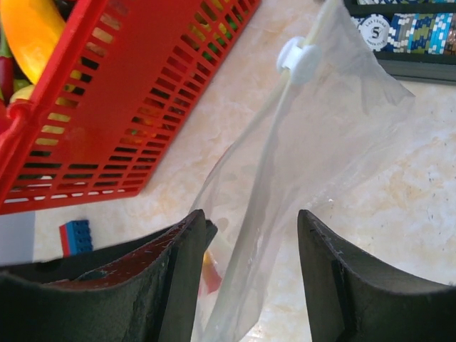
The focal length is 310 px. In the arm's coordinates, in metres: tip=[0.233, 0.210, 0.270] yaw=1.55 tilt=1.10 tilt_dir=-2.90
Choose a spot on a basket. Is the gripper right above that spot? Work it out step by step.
Basket: pixel (135, 85)
Spot straight below the gripper: (349, 221)
Error right in the picture ≈ -0.216 m
Error up in the picture ≈ 0.160 m
Picture right, in the arm's axes = (cos(yaw), sin(yaw)) = (cos(1.55), sin(1.55)) = (0.021, 1.000)
Picture up, in the arm's axes = (-sin(yaw), cos(yaw)) = (-1.000, 0.021)
Move = error right * picture right + error up * picture up = -0.216 * (0.021, 1.000) + 0.160 * (-1.000, 0.021) = (-0.165, -0.213) m
Goal = tip + move = (0.233, 0.210) + (-0.165, -0.213) = (0.068, -0.003) m
Distance to move = sqrt((-0.165)^2 + (-0.213)^2) = 0.269 m
Lined up (within 0.02 m)? 0.269 >= 0.02, so no
